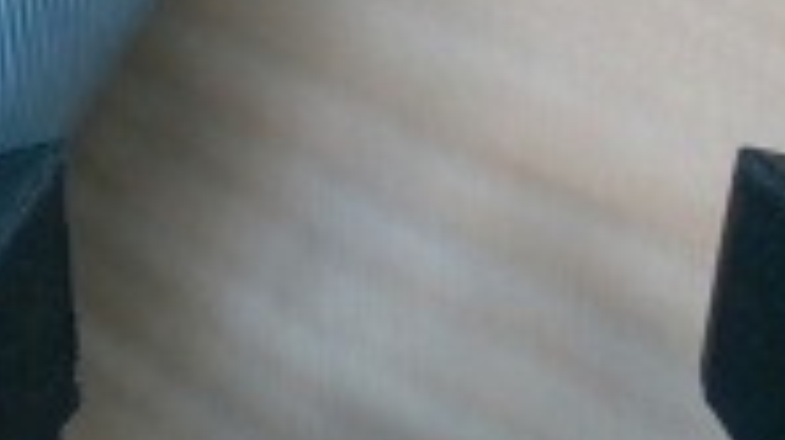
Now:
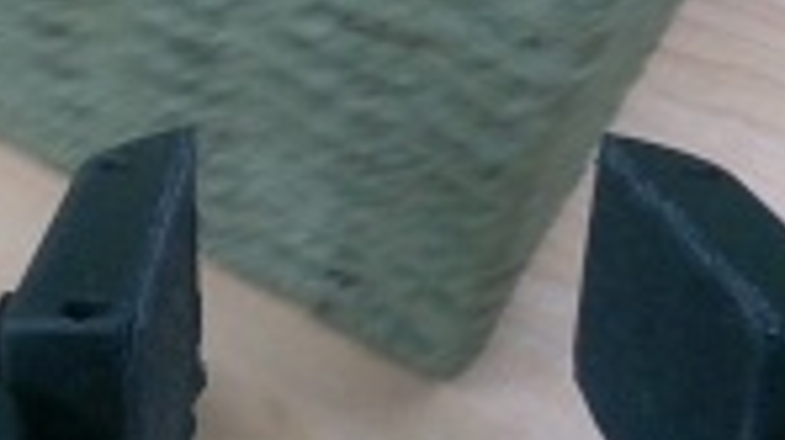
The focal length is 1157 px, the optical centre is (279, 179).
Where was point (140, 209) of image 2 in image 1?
on the gripper
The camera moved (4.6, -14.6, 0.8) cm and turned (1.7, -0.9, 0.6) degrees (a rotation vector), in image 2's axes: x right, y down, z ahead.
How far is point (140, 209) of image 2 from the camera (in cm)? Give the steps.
Match in image 1: it moves with the camera, so can't triangulate
Depth ~ 9.0 cm
